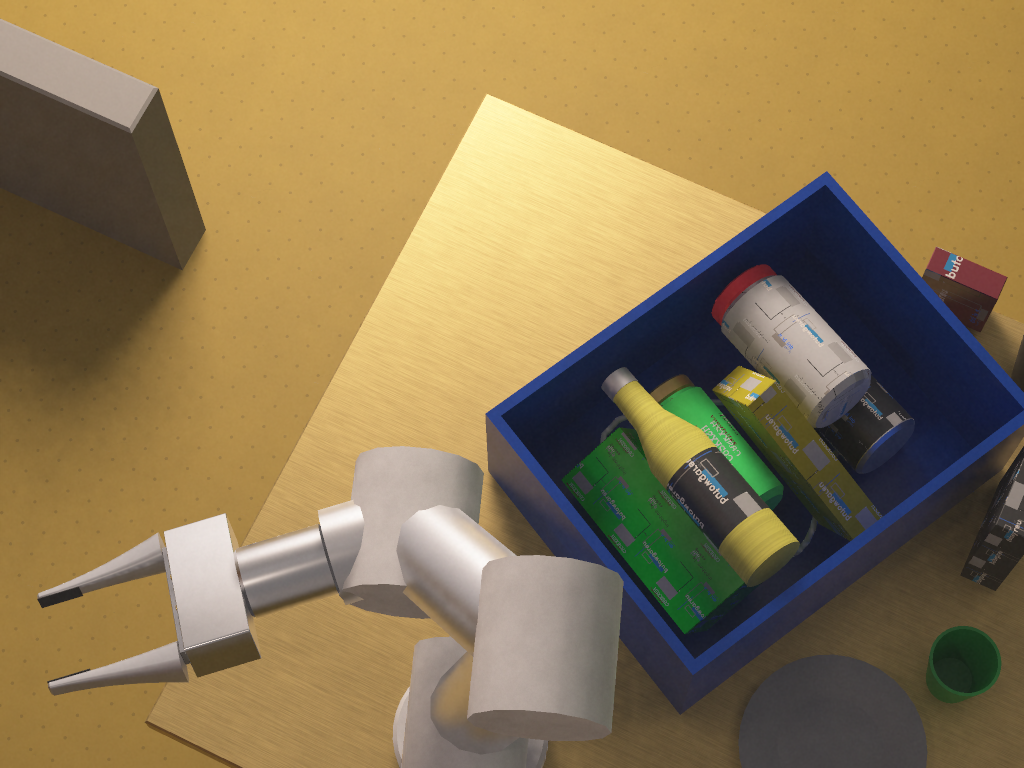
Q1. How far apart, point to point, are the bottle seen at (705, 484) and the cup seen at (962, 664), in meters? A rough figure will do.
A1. 0.3 m.

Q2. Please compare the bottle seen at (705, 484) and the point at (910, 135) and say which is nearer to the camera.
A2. The bottle seen at (705, 484).

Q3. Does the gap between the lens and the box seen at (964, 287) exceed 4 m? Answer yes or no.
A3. No.

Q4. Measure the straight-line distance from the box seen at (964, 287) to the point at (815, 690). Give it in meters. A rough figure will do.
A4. 0.4 m.

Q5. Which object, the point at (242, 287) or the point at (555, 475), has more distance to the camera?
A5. The point at (242, 287).

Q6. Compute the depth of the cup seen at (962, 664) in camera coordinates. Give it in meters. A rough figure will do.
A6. 2.1 m.

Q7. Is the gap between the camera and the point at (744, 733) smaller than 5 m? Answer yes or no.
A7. Yes.

